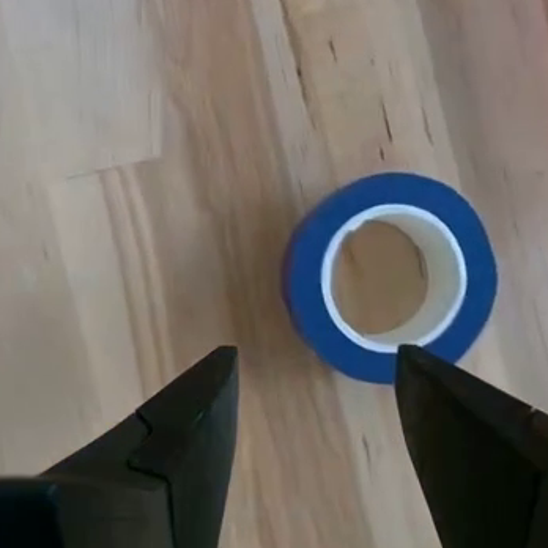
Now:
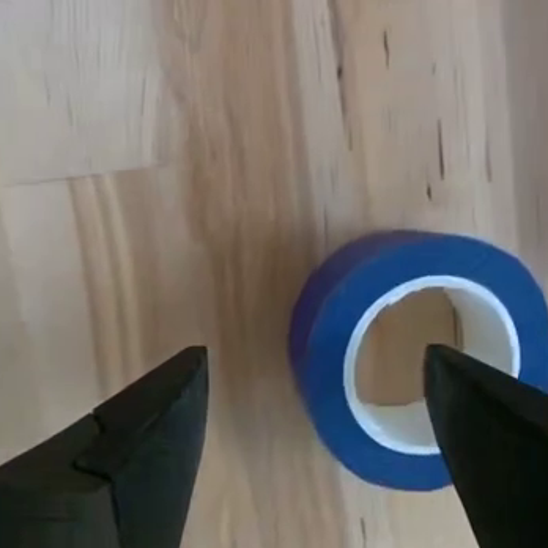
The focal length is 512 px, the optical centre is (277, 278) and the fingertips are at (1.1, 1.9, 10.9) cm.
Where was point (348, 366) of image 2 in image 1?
[325, 284]
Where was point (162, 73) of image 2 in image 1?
[163, 88]
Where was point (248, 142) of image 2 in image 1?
[232, 132]
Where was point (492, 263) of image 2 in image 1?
[429, 191]
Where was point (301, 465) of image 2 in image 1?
[304, 389]
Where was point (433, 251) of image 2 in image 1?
[381, 186]
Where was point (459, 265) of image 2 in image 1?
[403, 195]
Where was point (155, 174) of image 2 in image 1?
[164, 162]
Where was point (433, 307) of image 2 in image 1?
[389, 232]
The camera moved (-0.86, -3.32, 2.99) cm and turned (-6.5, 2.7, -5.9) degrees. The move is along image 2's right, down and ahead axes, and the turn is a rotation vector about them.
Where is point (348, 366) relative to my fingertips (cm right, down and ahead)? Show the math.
Same point in image 1: (325, 284)
Lens distortion: small
Corrected for the turn = (325, 284) rotated by (6.5, -2.7, 5.9) degrees = (303, 230)
Disparity in y = 230 - 366 = -136 px
Pixels from centre = 230 - 278 = -48 px
Depth = (focal length * move down - pixels from centre * move ahead) / disparity = (512 * (-3.32) - (-48) * 2.99) / (-136) = (-1699.84 - (-143.52)) / (-136) = -1556.32 / (-136) = 11.4 cm
Right of the camera = (x - centre x) * depth / focal length = (348 - 277) * 11.4 / 512 = 1.6 cm
Down from the camera = (y - centre y) * depth / focal length = (366 - 278) * 11.4 / 512 = 2.0 cm
From the fingertips = (right, down, depth) - fingertips = (1.6, 2.0, 11.4) - (1.1, 1.9, 10.9) = (0.5, 0.1, 0.5) cm
If I closed now, would that point be between the fingertips? maybe
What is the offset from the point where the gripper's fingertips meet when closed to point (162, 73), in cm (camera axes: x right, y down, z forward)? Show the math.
Same point in image 1: (163, 88)
Lens distortion: small
Corrected for the turn = (163, 88) rotated by (6.5, -2.7, 5.9) degrees = (155, 3)
Disparity in y = 3 - 73 = -70 px
Pixels from centre = 3 - 278 = -275 px
Depth = (focal length * move down - pixels from centre * move ahead) / disparity = (512 * (-3.32) - (-275) * 2.99) / (-70) = (-1699.84 - (-822.25)) / (-70) = -877.59 / (-70) = 12.5 cm
Right of the camera = (x - centre x) * depth / focal length = (162 - 277) * 12.5 / 512 = -2.8 cm
Down from the camera = (y - centre y) * depth / focal length = (73 - 278) * 12.5 / 512 = -5.0 cm
From the fingertips = (right, down, depth) - fingertips = (-2.8, -5.0, 12.5) - (1.1, 1.9, 10.9) = (-3.9, -6.9, 1.6) cm
If I closed now, would that point be between the fingertips? no
